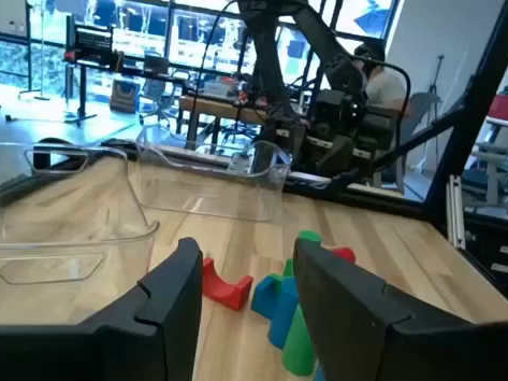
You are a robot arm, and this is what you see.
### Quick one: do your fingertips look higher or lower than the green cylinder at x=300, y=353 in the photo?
higher

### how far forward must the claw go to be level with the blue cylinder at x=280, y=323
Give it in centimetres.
17.1 centimeters

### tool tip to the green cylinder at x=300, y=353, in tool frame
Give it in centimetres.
right: 6.0 centimeters, down: 16.9 centimeters, forward: 13.4 centimeters

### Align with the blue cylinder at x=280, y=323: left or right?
right

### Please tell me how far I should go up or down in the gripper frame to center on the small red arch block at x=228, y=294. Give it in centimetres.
down: 16.7 centimeters

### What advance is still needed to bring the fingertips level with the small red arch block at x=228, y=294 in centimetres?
21.6 centimeters

